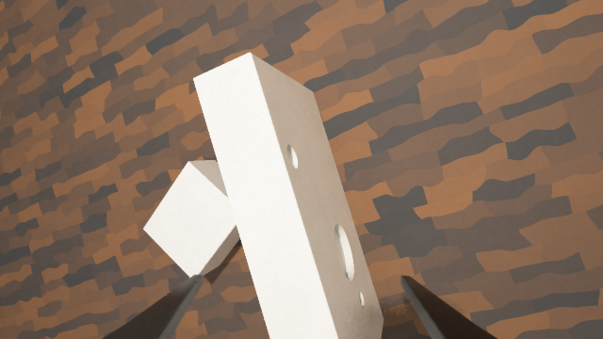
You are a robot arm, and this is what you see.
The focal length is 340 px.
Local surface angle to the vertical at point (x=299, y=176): 0 deg
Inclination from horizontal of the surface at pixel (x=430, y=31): 0 deg
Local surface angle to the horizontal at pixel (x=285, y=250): 0 deg
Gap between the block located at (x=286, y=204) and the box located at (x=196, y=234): 1.5 inches
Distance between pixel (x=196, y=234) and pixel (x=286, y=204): 5.8 inches
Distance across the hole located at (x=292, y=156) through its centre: 0.6 inches
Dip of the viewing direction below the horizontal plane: 72 deg
